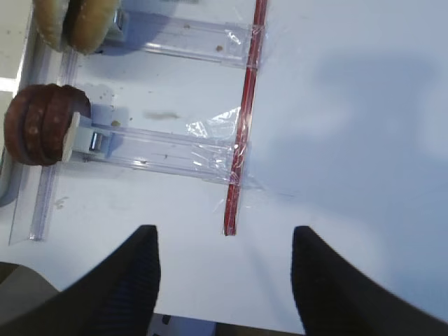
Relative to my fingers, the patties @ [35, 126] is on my left.
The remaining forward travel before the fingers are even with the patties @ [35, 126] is 0.142 m.
